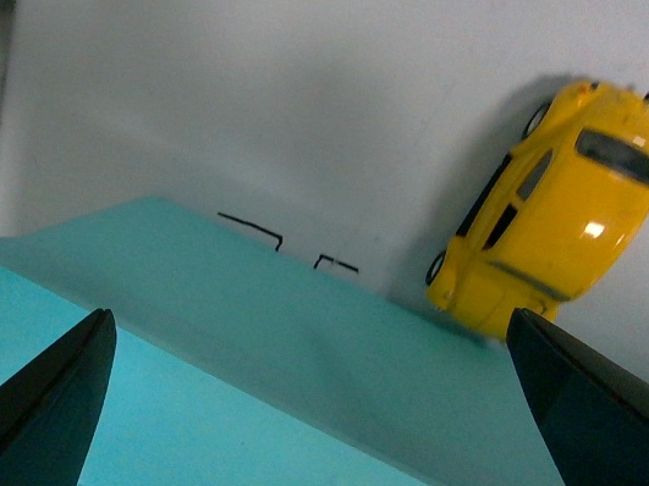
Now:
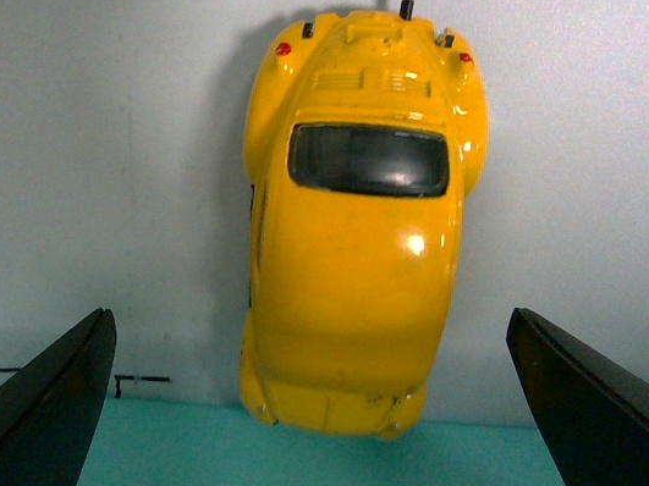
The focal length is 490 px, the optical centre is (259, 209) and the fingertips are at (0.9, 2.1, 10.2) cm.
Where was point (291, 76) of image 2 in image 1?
[581, 105]
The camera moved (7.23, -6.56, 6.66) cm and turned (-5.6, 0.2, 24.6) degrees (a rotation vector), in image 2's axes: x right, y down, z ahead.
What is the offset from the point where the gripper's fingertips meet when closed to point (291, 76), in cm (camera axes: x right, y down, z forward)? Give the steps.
In image 1: (581, 105)
Lens distortion: small
Without the rotation = (581, 105) rotated by (5.6, -0.2, -24.6) degrees = (506, -75)
Shift in x = 506 − 291 = 215 px
Pixels from centre = 506 − 259 = 247 px
Depth = (focal length × move right − pixels from centre × move ahead) ÷ shift = (490 × 7.23 − 247 × 6.66) ÷ 215 = (3542.7 − 1645.02) ÷ 215 = 1897.68 ÷ 215 = 8.8 cm
Right of the camera = (x − centre x) × depth ÷ focal length = (291 − 259) × 8.8 ÷ 490 = 0.6 cm
Down from the camera = (y − centre y) × depth ÷ focal length = (76 − 209) × 8.8 ÷ 490 = -2.4 cm
Offset = (right, down, depth) − fingertips = (0.6, -2.4, 8.8) − (0.9, 2.1, 10.2) = (-0.3, -4.5, -1.4) cm
Would closing now pinch that exact spot? no
